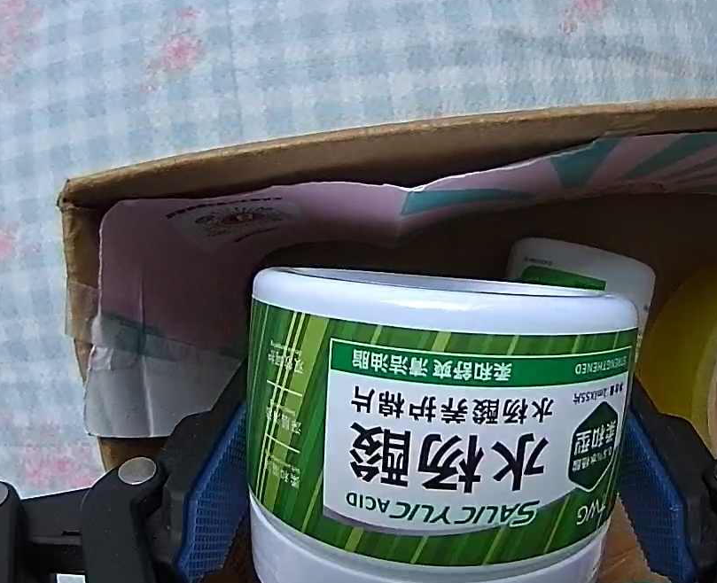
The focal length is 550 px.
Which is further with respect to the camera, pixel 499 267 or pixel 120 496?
pixel 499 267

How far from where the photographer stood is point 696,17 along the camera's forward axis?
7.21 inches

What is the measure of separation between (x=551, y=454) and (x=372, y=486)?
1.01 inches

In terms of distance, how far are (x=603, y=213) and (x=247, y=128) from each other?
132 millimetres

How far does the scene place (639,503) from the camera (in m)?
0.083

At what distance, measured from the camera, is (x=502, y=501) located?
0.072 m

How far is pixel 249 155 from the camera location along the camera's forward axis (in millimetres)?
89

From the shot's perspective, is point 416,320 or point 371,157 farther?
point 371,157

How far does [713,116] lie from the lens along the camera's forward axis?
0.093 metres

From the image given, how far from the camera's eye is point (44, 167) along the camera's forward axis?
18.6 cm

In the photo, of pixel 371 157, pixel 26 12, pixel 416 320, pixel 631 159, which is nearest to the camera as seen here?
pixel 416 320

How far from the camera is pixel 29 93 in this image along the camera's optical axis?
0.184 m

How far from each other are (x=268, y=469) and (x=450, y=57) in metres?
0.159

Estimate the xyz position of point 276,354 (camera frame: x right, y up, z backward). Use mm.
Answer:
(-13, -10, -83)

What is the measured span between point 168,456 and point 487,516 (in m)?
0.054

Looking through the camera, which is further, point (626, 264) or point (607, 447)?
point (626, 264)

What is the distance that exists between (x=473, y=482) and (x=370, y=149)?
0.056m

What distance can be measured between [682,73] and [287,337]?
7.97 inches

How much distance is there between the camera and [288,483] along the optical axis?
0.081 m

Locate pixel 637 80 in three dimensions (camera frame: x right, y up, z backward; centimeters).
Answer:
(11.0, 8.3, -18.5)

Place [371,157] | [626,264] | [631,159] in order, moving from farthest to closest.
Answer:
[626,264] > [631,159] > [371,157]

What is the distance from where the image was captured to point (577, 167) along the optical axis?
119mm

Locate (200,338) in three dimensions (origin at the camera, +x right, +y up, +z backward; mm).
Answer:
(-40, -12, -134)
